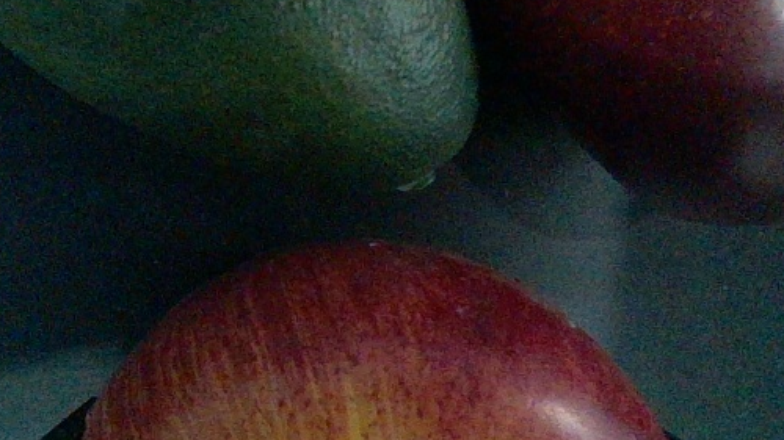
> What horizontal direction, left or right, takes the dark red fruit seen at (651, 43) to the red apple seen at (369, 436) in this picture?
left
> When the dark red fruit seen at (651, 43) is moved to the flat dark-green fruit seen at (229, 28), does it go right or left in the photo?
left
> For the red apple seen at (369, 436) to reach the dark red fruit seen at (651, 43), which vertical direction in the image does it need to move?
up
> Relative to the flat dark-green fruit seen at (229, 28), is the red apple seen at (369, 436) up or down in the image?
down
